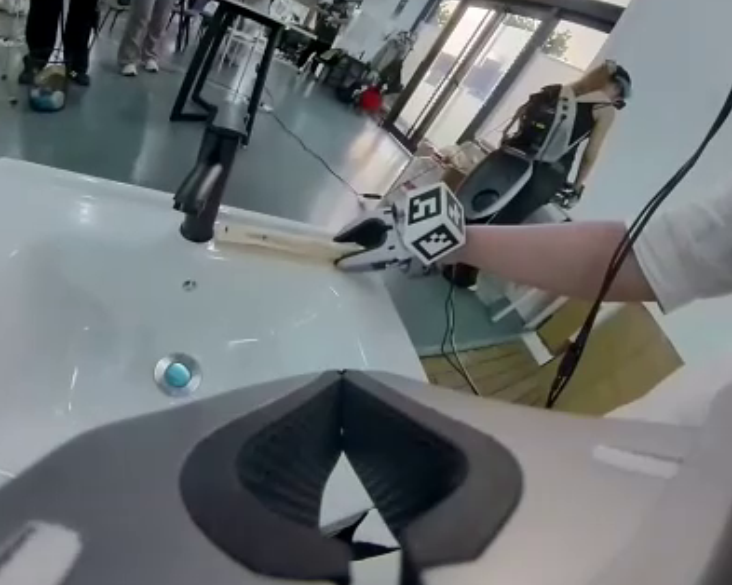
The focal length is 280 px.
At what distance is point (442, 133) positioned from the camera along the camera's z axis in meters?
3.252

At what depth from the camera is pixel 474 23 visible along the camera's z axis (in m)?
2.671

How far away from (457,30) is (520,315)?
3.982m

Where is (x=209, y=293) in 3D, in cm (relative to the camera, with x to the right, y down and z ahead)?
(-19.8, 0.6, 33.0)

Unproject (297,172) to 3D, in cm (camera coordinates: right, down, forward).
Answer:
(-44.2, -76.4, 165.0)

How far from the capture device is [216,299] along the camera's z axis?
33.4 cm

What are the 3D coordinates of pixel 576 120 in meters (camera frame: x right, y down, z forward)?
(1.093, -0.815, 1.077)

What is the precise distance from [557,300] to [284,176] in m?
2.046

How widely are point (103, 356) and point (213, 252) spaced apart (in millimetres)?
186

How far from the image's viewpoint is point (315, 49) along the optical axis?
380.4 cm

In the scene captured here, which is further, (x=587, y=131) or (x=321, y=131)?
(x=321, y=131)

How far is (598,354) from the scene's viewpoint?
65.31 inches

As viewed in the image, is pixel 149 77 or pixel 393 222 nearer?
pixel 393 222

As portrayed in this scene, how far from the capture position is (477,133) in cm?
280.5

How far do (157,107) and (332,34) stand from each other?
4346 mm

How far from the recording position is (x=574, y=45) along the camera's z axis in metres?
1.842

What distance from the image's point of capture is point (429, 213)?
0.352 metres

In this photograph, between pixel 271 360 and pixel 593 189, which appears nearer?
pixel 271 360

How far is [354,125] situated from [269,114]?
1.406 meters

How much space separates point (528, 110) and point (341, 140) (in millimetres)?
1778

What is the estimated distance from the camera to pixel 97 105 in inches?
36.51

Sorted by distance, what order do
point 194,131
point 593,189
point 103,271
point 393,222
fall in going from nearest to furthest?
point 103,271
point 393,222
point 194,131
point 593,189

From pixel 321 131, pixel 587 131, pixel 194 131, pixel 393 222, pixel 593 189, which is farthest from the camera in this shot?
pixel 321 131
